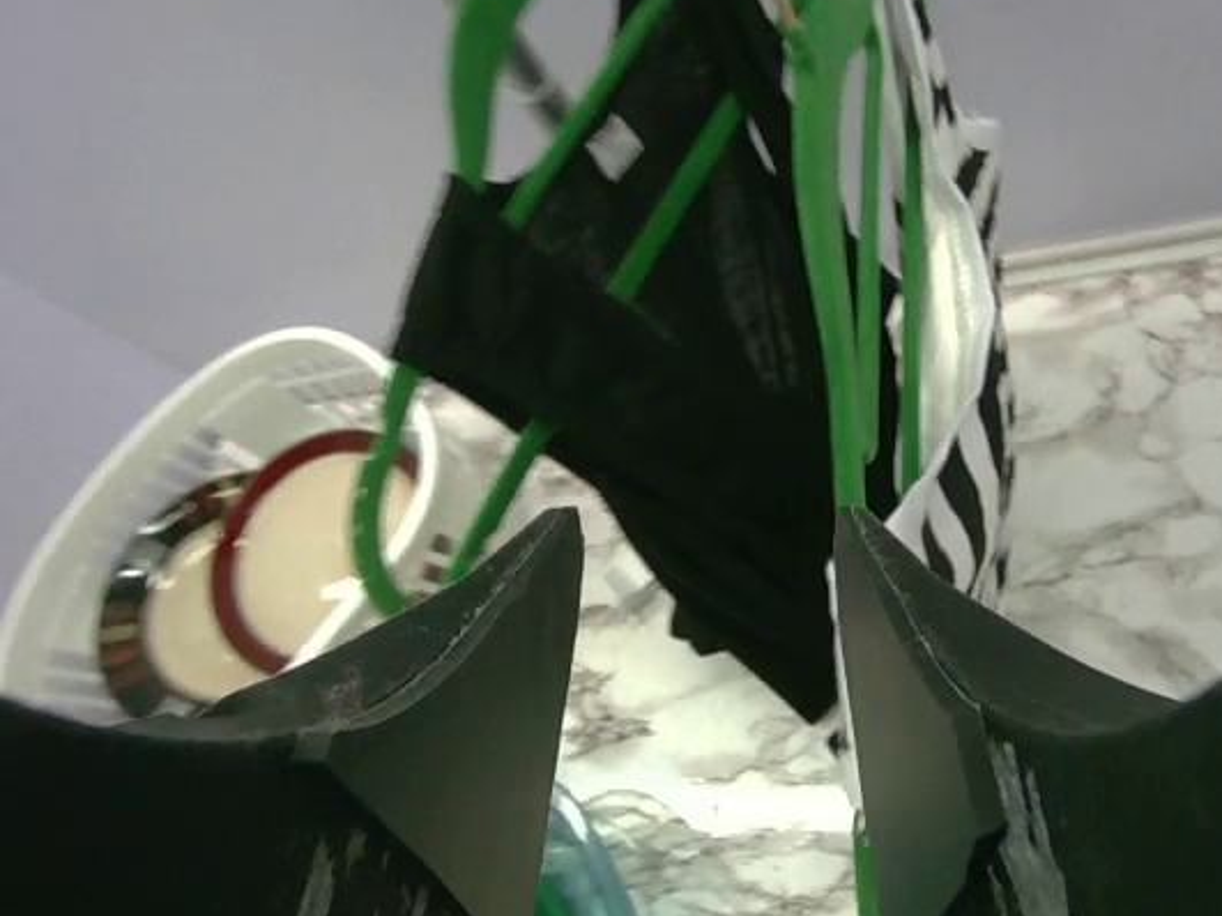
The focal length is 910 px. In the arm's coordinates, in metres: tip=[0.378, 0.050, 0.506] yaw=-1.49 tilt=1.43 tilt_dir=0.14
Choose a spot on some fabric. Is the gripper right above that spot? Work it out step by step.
Fabric: pixel (682, 394)
Spot straight below the gripper: (1033, 834)
Offset right in the picture ≈ -0.098 m
Offset up in the picture ≈ 0.160 m
Picture right, in the arm's axes = (cos(yaw), sin(yaw)) = (cos(-1.49), sin(-1.49)) = (0.081, -0.997)
Picture up, in the arm's axes = (-sin(yaw), cos(yaw)) = (0.997, 0.081)
Move = offset right × picture right + offset up × picture up = -0.098 × (0.081, -0.997) + 0.160 × (0.997, 0.081) = (0.152, 0.111) m
New position = tip + move = (0.378, 0.050) + (0.152, 0.111) = (0.530, 0.161) m
Length of the move = √(0.152² + 0.111²) = 0.188 m
Lined up (within 0.02 m)? 0.188 ≥ 0.02, so no
